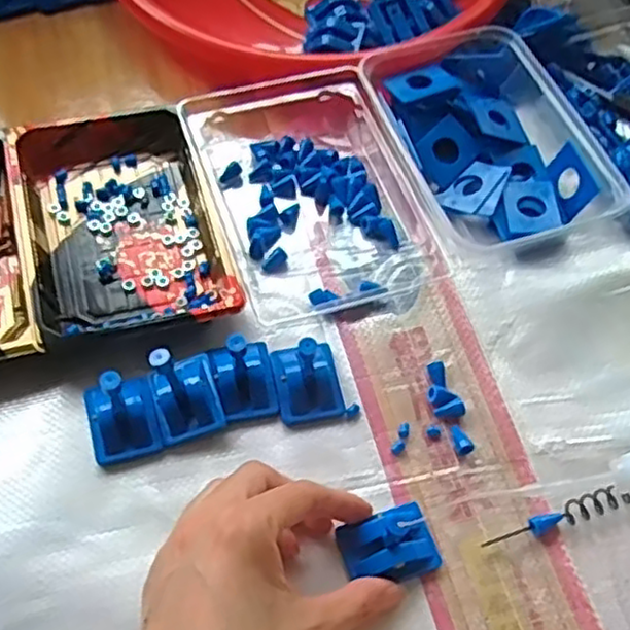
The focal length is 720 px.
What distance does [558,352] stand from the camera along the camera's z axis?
0.41 metres

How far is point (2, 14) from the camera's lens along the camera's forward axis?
550 millimetres

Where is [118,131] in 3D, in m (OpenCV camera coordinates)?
(-0.126, -0.117, 0.475)

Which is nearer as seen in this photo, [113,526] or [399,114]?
[113,526]

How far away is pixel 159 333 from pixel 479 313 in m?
0.18

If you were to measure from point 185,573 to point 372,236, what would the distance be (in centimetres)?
24.4

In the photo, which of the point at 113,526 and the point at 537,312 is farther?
the point at 537,312

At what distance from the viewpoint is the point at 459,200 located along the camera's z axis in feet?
1.51

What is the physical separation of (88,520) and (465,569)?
0.611ft

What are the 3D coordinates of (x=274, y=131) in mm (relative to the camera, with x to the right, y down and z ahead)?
(-28, -123, 502)

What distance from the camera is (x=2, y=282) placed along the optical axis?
1.380 feet

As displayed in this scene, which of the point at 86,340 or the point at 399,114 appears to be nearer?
the point at 86,340

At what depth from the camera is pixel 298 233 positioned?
0.45 meters

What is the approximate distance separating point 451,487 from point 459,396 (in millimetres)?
52

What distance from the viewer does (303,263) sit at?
440 millimetres

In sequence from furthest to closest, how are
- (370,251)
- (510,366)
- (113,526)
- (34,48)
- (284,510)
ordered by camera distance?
(34,48) > (370,251) > (510,366) > (113,526) > (284,510)

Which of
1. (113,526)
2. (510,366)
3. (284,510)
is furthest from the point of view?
(510,366)

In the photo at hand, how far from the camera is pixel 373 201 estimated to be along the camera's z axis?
45.6cm

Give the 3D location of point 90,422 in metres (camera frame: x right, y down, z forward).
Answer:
(-0.116, 0.056, 0.368)

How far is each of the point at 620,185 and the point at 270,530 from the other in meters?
0.30

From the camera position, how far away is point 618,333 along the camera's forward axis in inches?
16.55

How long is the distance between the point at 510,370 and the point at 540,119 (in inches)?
7.94

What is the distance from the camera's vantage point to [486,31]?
503 millimetres
